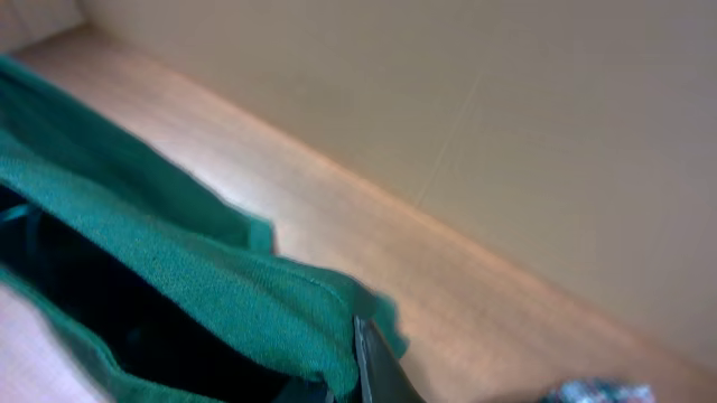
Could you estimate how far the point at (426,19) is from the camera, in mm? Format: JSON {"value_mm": 356}
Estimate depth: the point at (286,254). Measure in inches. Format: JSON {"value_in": 19.8}
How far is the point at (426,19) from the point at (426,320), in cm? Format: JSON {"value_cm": 35.2}
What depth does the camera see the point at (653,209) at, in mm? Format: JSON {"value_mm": 355}
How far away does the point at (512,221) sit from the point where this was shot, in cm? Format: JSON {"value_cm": 47.4}
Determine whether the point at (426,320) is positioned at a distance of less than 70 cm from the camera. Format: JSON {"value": true}
